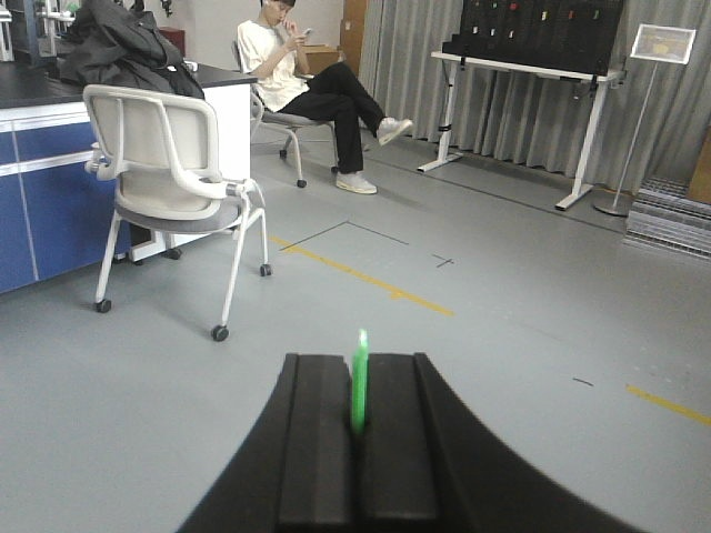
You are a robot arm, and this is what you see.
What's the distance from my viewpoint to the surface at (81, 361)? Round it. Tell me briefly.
About 6 ft from the camera.
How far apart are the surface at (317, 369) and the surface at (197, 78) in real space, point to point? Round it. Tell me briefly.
Close to 8 ft.
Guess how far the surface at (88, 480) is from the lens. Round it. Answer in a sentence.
I'd say 4 ft.
